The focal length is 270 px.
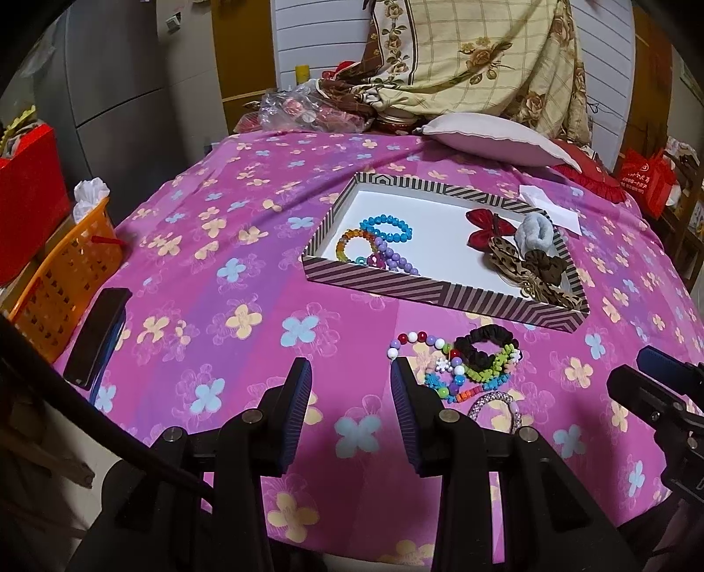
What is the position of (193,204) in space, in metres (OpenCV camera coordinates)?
(-0.322, -0.183, 0.458)

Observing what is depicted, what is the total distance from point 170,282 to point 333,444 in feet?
0.956

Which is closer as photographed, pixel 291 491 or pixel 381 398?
pixel 291 491

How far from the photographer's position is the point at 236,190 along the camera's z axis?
483 mm

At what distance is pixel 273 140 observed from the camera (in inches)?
27.42

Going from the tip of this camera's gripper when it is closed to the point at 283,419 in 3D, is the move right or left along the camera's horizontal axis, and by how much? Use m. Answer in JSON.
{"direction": "left", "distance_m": 0.022}

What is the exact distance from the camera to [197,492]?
0.158ft

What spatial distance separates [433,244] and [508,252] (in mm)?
102

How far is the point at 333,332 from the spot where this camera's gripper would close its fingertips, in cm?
12.9

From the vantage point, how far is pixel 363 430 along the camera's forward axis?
19.5 cm

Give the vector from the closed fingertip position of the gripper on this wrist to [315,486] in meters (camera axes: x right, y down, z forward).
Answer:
(-0.027, 0.108, 0.033)

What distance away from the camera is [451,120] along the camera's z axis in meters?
0.501

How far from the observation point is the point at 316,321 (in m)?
0.267

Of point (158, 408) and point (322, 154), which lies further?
point (322, 154)

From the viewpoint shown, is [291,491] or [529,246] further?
[529,246]

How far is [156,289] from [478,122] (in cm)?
71.9

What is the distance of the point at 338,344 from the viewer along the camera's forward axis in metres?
0.249

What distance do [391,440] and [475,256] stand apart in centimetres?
25.2

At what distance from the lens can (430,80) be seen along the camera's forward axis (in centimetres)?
74.9

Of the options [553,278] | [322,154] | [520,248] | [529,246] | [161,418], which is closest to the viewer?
[161,418]

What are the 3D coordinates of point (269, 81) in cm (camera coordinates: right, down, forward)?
(-40.5, -103.6, 96.4)

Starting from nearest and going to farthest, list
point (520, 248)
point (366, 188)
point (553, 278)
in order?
point (553, 278) < point (520, 248) < point (366, 188)

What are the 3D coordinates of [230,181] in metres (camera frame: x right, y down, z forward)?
(-0.270, -0.251, 0.518)

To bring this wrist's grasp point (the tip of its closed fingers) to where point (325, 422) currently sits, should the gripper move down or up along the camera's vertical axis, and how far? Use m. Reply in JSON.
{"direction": "down", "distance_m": 0.067}

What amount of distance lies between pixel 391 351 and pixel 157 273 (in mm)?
338

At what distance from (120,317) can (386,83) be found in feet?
3.623

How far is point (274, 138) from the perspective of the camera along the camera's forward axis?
0.709 meters
